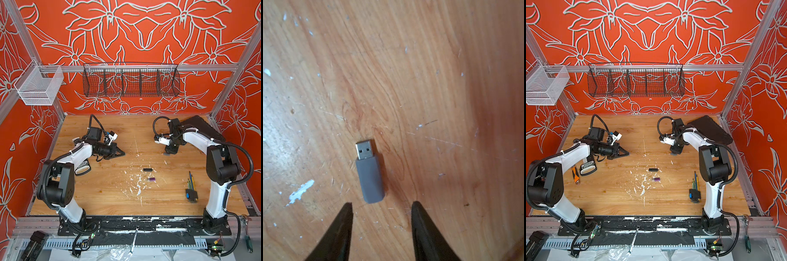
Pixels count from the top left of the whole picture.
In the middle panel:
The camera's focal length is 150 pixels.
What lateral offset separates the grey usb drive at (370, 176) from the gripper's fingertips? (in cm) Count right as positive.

-1.2

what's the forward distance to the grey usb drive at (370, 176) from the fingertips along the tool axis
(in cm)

3.2

